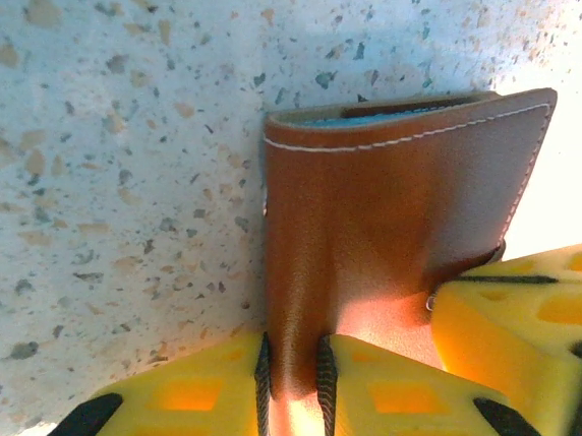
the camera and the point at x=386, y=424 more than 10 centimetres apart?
no

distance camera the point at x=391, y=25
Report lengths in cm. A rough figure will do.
8 centimetres

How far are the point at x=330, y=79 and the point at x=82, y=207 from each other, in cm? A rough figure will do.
5 centimetres

